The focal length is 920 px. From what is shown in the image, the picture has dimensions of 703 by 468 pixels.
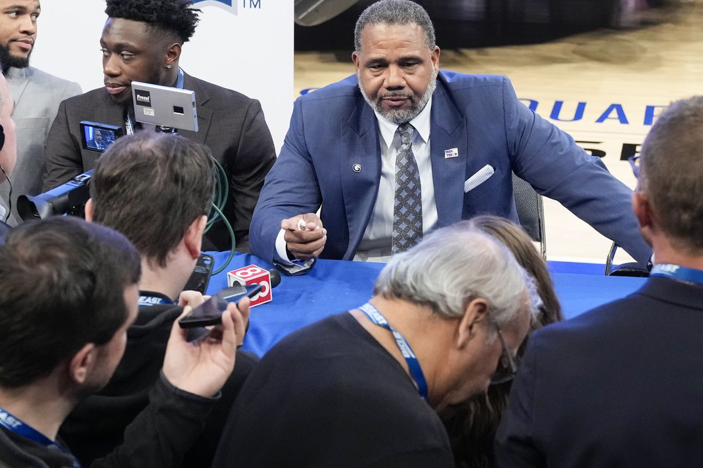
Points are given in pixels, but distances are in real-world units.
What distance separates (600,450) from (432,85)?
2.07 metres

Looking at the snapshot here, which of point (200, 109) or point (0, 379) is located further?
point (200, 109)

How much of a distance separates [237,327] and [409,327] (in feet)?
1.15

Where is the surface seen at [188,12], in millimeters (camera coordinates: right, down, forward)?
(-668, -910, 3823)

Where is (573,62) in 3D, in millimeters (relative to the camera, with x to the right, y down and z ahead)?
(1730, -1338, 7156)

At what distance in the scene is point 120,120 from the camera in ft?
12.1

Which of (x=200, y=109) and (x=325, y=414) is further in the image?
(x=200, y=109)

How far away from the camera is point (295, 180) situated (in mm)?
3399

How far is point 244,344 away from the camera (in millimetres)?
2504

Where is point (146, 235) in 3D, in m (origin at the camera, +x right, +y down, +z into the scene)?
(-0.41, 0.00, 1.88)

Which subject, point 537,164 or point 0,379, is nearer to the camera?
point 0,379

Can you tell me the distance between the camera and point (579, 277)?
2954 millimetres

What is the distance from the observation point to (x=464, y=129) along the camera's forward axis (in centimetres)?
332

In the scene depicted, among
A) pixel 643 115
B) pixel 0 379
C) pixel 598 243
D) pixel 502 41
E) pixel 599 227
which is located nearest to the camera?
pixel 0 379

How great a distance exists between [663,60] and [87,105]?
496cm

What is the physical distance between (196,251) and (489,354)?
676 mm

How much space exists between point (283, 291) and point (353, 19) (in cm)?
521

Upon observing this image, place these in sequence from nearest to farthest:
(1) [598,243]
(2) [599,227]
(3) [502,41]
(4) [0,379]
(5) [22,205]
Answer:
(4) [0,379] → (5) [22,205] → (2) [599,227] → (1) [598,243] → (3) [502,41]

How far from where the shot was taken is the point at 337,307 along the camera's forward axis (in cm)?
272

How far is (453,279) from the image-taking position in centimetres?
164

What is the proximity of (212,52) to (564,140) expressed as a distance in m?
2.29

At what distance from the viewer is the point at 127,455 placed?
5.40 ft

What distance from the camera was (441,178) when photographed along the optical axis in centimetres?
330
